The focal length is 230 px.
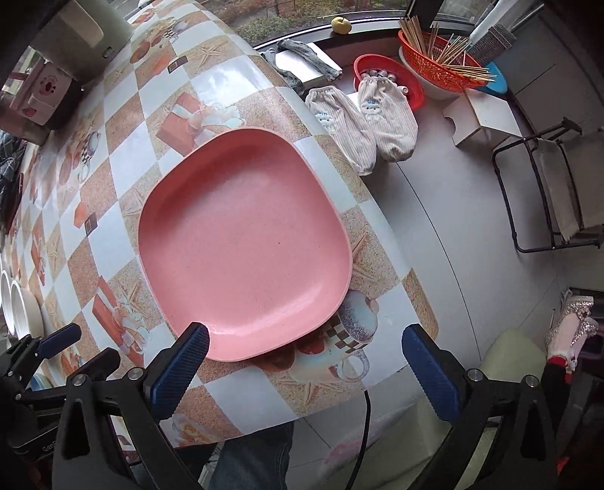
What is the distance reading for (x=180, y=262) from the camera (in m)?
0.06

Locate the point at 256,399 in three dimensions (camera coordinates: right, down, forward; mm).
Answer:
(-15, 46, 65)

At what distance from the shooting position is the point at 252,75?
61 millimetres

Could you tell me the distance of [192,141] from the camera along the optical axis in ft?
0.20

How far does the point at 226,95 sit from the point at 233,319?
7.3 cm

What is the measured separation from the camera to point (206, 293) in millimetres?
63

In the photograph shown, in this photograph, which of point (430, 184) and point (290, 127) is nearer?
point (290, 127)

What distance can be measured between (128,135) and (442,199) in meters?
0.26

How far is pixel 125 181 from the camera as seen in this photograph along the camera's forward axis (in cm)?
6.3

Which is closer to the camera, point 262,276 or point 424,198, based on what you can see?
point 262,276

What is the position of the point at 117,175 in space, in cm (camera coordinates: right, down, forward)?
(-6.9, -3.1, 6.3)

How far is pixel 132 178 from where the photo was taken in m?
0.06

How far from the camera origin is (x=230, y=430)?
6.5 cm

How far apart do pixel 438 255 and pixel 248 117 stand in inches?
8.48

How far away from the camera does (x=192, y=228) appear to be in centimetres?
6.2

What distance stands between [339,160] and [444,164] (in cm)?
21.3

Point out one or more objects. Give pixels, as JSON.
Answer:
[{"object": "folding chair", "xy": [547, 189]}, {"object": "smaller red basket", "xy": [385, 72]}, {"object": "pink square plate", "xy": [245, 245]}]

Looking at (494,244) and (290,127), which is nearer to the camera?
(290,127)
